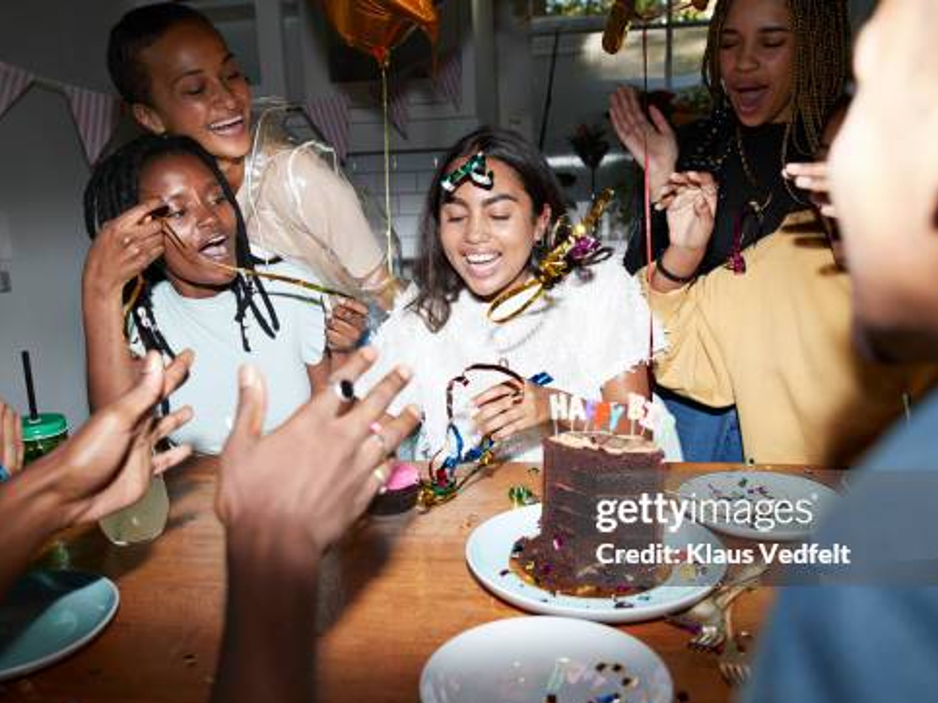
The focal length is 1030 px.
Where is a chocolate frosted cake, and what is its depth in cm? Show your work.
Location: (579, 515)
Edges: (569, 593), (614, 435)
Size in the image = √((614 - 569)² + (593 - 435)²) = 164 px
Physical size ≈ 15.6 cm
Depth = focal length · physical size / size in the image = 1030 · 15.6 / 164 = 98.0 cm
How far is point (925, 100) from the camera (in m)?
0.57
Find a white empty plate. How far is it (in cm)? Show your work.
Location: (542, 690)
Edges: (422, 692), (670, 686)
Size in the image = √((670 - 422)² + (692 - 686)²) = 248 px
Physical size ≈ 20.2 cm
Depth = focal length · physical size / size in the image = 1030 · 20.2 / 248 = 83.9 cm
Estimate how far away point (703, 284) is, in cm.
146.0
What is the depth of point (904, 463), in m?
0.53
